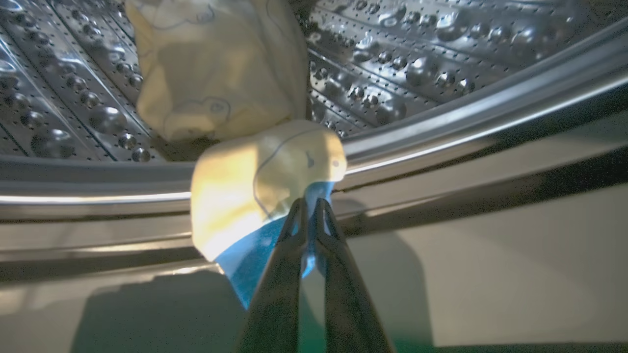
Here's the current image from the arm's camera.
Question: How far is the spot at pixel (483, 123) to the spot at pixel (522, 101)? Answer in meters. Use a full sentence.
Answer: The distance separating the spot at pixel (483, 123) and the spot at pixel (522, 101) is roughly 0.015 meters.

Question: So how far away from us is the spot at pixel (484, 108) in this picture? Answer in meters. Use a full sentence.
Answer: The distance from the camera to the spot at pixel (484, 108) is 0.099 meters.

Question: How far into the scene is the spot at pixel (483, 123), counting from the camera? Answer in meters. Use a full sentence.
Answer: The spot at pixel (483, 123) lies at roughly 0.099 meters from the camera.

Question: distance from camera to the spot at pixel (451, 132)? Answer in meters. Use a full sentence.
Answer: The camera is separated from the spot at pixel (451, 132) by 0.104 meters.

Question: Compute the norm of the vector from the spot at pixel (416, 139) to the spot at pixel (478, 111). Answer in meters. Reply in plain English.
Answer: Straight-line distance, the spot at pixel (416, 139) to the spot at pixel (478, 111): 0.027 meters.

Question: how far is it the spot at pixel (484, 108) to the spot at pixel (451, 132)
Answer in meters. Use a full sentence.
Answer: Between the spot at pixel (484, 108) and the spot at pixel (451, 132), the distance is 0.016 meters.

